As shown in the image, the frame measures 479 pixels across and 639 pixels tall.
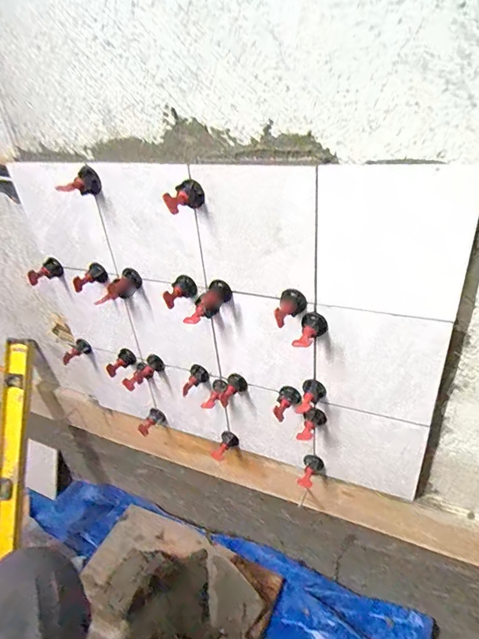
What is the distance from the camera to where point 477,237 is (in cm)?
37.3

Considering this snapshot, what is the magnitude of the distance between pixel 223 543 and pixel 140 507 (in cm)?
24.9

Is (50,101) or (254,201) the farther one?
(50,101)

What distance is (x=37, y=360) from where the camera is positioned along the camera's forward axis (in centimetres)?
85.9

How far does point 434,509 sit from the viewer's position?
1.820 feet

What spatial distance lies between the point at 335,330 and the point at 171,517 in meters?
0.711

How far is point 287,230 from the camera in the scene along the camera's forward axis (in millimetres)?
452

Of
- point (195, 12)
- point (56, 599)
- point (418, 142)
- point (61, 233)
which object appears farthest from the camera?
point (61, 233)

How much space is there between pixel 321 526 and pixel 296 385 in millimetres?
342

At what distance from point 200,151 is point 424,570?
73.6cm

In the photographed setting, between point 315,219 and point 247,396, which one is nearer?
point 315,219

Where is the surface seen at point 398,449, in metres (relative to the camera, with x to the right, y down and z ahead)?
(0.214, 0.176, 0.523)

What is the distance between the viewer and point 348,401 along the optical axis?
1.715 ft

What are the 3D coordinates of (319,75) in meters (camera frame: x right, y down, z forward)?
(0.073, -0.217, 0.388)

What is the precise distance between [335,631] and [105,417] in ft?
2.045

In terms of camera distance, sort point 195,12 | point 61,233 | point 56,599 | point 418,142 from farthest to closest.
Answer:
point 61,233 > point 56,599 > point 195,12 > point 418,142

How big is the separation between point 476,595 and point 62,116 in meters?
0.946

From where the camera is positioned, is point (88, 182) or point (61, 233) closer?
point (88, 182)

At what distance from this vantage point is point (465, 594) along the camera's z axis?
0.634 m

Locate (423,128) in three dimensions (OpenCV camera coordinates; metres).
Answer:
(0.161, -0.165, 0.367)

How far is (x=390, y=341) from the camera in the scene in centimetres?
45.7

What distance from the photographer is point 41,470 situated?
3.411ft

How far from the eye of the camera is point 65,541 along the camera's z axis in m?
0.973
